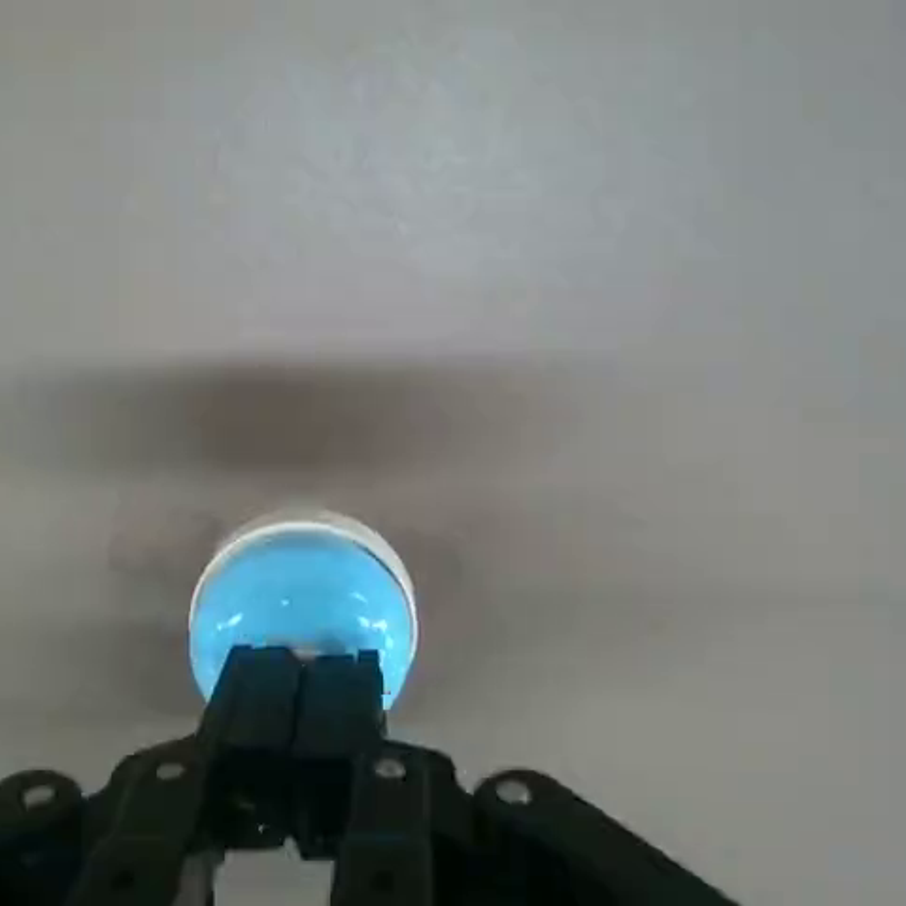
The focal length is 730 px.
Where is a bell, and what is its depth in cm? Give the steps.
Location: (302, 608)
Edge pixels: (191, 602), (415, 612)
Size in pixels = √((415 - 191)² + (612 - 602)²) = 224 px
Real size ≈ 5.9 cm
Depth = focal length × real size / size in pixels = 730 × 5.9 / 224 = 19.2 cm
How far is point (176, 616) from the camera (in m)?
0.21
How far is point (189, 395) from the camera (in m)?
0.20
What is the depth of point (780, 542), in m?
0.20
